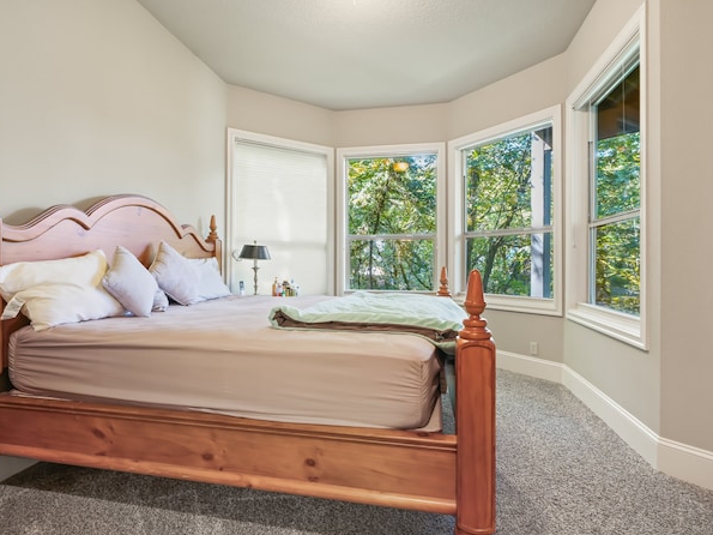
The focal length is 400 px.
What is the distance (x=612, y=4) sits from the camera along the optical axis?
7.86ft

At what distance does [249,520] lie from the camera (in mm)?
1509

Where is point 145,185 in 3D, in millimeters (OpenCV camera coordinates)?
(-1461, -570, 2740)

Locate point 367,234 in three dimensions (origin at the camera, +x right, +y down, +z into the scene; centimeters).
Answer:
(12, -37, 449)

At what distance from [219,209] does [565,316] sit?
3.14 meters

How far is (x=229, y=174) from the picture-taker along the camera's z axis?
3.76 meters

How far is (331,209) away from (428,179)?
1106mm

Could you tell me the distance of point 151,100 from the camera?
277cm

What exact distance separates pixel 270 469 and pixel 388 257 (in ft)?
10.7

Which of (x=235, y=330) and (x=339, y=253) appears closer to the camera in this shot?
(x=235, y=330)

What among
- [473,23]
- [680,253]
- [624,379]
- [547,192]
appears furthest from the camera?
[547,192]

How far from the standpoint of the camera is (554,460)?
1.98 meters

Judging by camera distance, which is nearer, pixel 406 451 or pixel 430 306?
pixel 406 451

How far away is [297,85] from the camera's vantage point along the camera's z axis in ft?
12.5

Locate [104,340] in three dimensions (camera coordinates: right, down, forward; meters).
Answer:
(-0.94, 0.27, 1.48)

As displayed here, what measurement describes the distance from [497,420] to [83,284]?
236 cm

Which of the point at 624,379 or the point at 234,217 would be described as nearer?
the point at 624,379

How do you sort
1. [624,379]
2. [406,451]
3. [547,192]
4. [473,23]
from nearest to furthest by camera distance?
[406,451] < [624,379] < [473,23] < [547,192]

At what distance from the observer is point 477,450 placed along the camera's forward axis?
3.93 feet

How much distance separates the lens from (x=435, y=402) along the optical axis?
1361mm

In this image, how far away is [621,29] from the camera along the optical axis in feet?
7.52

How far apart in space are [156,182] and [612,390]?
3.29 metres

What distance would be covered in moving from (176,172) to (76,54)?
1.03m
